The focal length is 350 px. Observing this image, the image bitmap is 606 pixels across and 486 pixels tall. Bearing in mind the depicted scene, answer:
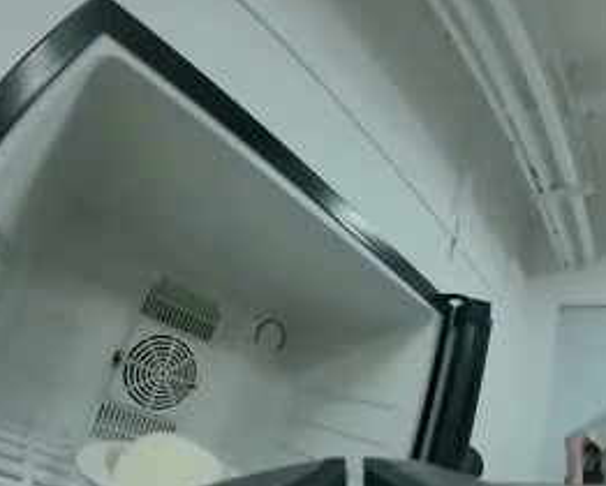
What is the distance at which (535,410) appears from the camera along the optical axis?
1961 mm

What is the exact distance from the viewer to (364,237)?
0.931 ft

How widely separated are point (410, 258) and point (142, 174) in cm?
135.0

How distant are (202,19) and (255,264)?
0.951 m

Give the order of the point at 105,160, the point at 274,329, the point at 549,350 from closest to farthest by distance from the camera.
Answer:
the point at 105,160 < the point at 274,329 < the point at 549,350

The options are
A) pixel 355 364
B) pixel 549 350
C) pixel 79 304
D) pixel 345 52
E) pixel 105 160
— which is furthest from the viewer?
pixel 549 350

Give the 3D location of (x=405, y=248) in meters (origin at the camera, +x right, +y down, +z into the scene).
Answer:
(0.442, 0.020, 1.462)

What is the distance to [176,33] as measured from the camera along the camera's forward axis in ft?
3.019

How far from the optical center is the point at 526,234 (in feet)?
8.399

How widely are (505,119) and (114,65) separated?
1.883 meters

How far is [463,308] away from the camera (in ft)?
1.115

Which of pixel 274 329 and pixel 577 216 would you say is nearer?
pixel 274 329

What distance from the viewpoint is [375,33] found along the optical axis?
4.846 feet

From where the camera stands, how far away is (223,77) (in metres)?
1.003

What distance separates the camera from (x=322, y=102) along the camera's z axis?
1.238m

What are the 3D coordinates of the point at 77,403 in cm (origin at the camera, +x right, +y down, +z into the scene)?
(-22.6, 14.9, 29.9)

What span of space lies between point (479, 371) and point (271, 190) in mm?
270

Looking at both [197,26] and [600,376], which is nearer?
[197,26]

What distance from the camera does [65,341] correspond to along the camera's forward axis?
1.001ft

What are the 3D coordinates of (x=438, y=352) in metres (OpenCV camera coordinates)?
(0.140, 0.114, 0.334)

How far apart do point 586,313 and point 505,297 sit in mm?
701

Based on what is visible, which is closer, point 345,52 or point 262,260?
point 262,260

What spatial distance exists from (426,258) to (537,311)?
1510mm
